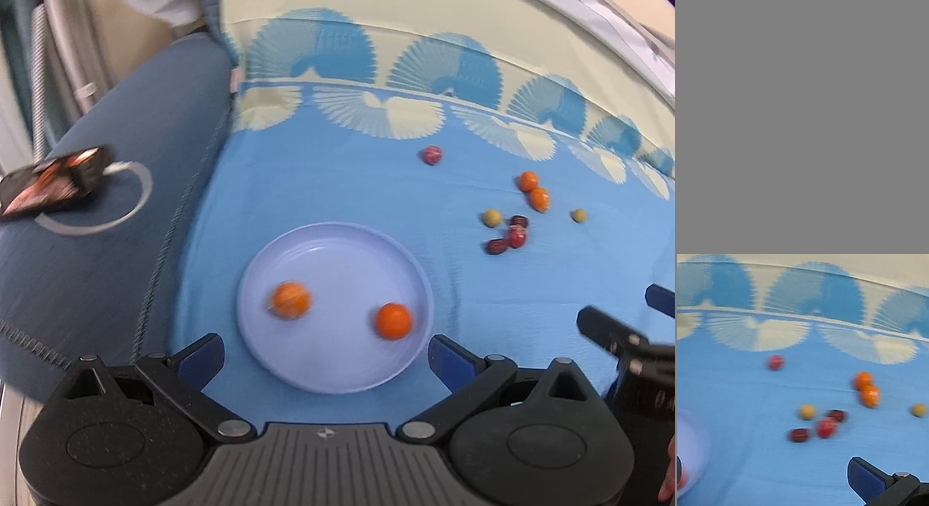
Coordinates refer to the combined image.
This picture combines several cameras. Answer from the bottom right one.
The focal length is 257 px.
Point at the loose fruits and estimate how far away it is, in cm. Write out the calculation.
Location: (823, 426)
Edges: (823, 438), (829, 417)
Span in the image = sqrt((829 - 823)^2 + (438 - 417)^2) = 22 px
Actual span ≈ 3.3 cm
Distance from the camera = focal length * actual span / span in the image = 257 * 3.3 / 22 = 38.5 cm
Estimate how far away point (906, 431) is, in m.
0.39
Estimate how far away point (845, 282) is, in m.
0.59
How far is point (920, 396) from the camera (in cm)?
45.1
